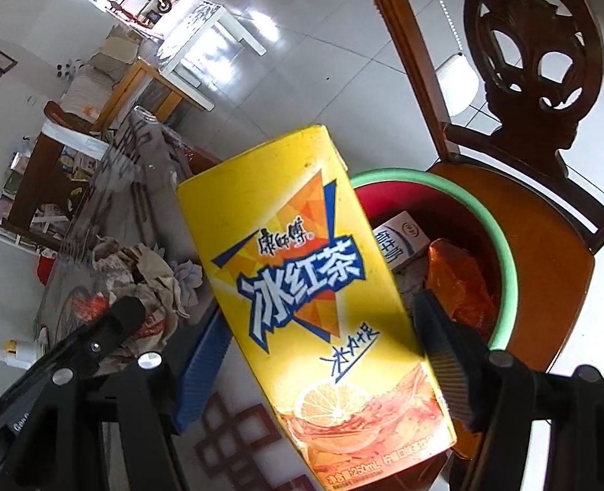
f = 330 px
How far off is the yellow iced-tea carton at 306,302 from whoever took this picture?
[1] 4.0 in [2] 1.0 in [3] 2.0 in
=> [1]
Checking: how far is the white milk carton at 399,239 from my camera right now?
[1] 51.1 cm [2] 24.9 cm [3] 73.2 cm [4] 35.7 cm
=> [4]
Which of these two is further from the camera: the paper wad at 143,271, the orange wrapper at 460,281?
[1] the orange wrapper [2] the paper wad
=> [1]
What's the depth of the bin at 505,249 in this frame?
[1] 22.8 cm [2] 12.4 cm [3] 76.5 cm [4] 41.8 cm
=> [1]
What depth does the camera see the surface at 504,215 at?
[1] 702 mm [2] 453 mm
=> [2]
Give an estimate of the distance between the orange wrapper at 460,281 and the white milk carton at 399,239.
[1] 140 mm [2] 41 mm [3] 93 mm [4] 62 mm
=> [3]
